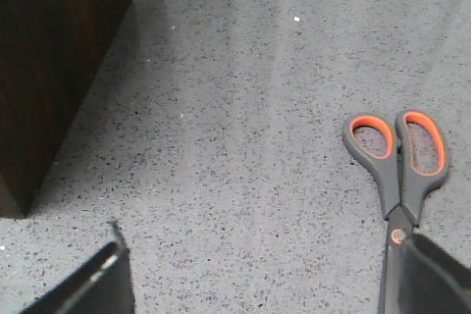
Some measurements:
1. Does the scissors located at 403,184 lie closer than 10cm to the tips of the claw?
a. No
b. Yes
a. No
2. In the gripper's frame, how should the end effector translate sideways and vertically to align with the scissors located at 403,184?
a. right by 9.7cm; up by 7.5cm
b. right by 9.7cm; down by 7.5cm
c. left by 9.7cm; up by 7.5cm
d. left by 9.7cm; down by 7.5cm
b. right by 9.7cm; down by 7.5cm
